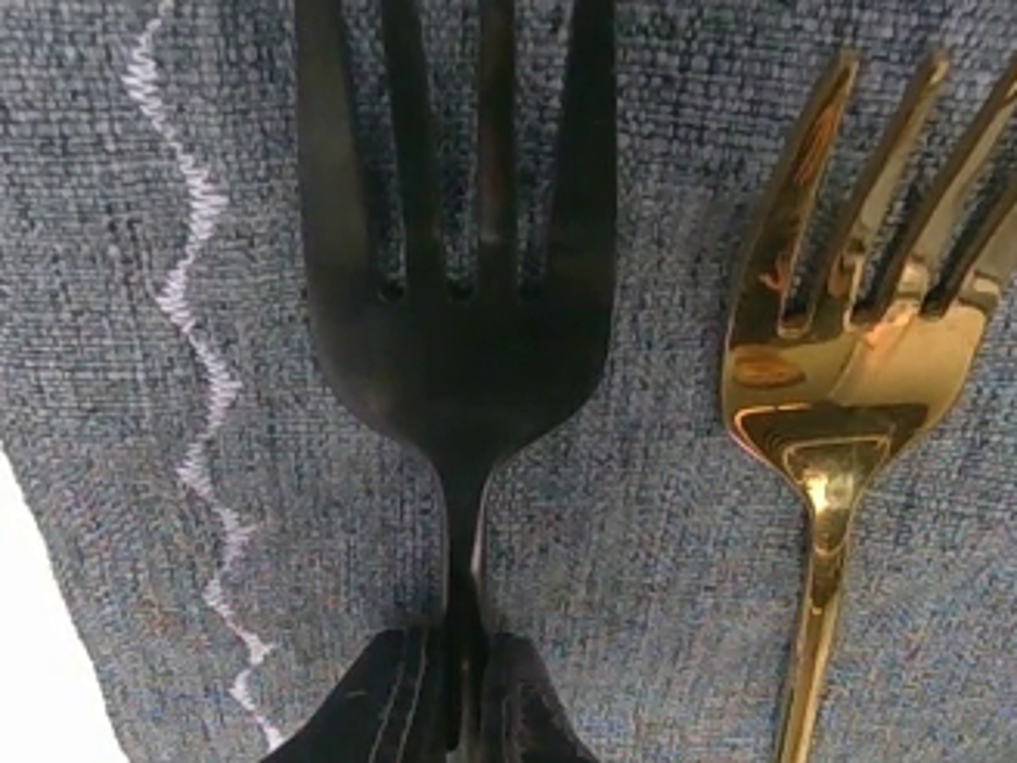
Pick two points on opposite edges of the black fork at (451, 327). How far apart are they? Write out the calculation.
Actual span ≈ 2.5 cm
Edges: (311, 327), (609, 327)
Span in pixels = 609 − 311 = 298 px
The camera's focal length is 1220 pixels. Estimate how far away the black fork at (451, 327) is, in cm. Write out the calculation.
Distance from the camera = focal length × actual span ÷ span in pixels = 1220 × 2.5 ÷ 298 = 10.2 cm
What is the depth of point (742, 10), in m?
0.088
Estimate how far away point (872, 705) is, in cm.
16.2
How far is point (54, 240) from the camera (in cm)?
10.2
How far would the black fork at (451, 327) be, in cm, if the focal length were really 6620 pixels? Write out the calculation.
Distance from the camera = focal length × actual span ÷ span in pixels = 6620 × 2.5 ÷ 298 = 55.5 cm
